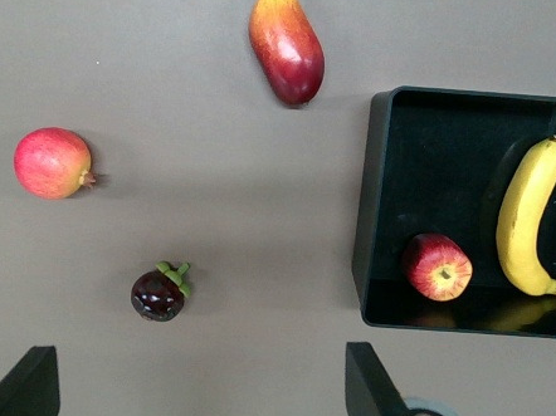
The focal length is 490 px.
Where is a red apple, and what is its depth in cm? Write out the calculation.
Location: (437, 267)
Edge pixels: (415, 287), (457, 245)
Apparent size = sqrt((457 - 415)^2 + (287 - 245)^2) = 59 px
Actual size: about 6.6 cm
Depth = focal length * actual size / apparent size = 490 * 6.6 / 59 = 54.8 cm
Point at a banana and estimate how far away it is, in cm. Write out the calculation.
Location: (537, 172)
Edge pixels: (528, 149), (533, 294)
Apparent size = sqrt((533 - 528)^2 + (294 - 149)^2) = 145 px
Actual size: about 16.7 cm
Depth = focal length * actual size / apparent size = 490 * 16.7 / 145 = 56.4 cm
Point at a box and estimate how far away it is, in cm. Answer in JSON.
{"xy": [445, 150], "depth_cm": 55.5}
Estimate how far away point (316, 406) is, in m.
0.624
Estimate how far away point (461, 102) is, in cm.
54.2
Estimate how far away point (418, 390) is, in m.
0.618
